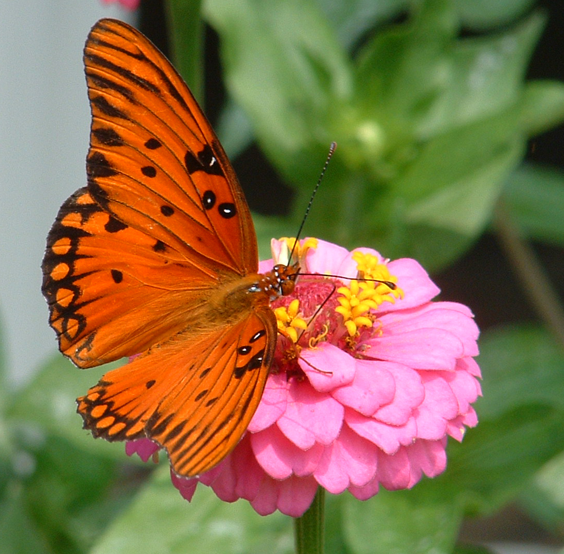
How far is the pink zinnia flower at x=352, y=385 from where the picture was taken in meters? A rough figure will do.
0.20 metres
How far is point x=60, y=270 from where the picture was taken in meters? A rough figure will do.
0.21 metres
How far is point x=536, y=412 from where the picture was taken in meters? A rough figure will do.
0.25 metres
